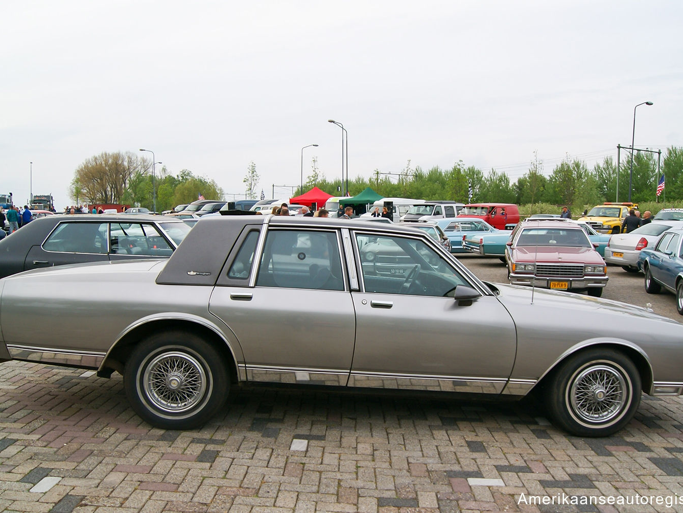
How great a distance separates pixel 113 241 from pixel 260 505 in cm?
518

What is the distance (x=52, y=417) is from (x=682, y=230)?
12.1 meters

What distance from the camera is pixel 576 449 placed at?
13.1 ft

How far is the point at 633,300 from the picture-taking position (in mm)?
11668

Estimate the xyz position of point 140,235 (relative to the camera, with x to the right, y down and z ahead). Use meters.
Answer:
(-2.73, -0.29, 7.56)

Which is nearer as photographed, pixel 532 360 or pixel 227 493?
pixel 227 493

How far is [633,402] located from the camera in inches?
165

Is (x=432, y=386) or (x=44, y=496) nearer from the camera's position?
(x=44, y=496)

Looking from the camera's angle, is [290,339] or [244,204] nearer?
[290,339]

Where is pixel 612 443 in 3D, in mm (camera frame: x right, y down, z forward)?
(2045, 1409, 4165)

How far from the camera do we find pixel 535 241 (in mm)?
12345

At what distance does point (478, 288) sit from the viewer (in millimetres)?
4329

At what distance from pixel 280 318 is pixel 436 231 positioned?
10.6 m

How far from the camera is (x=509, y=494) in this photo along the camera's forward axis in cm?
332

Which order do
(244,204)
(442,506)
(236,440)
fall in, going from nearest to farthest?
(442,506)
(236,440)
(244,204)

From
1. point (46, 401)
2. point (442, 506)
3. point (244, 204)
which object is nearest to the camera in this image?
point (442, 506)

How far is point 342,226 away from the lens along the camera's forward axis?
4434 millimetres

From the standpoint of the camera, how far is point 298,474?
354 cm

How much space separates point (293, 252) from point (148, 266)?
1.35 m

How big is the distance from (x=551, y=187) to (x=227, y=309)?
6862cm

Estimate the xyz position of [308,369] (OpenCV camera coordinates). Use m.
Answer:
(-0.25, 0.84, 4.16)

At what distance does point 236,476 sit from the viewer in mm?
3487

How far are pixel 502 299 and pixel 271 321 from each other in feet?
5.92
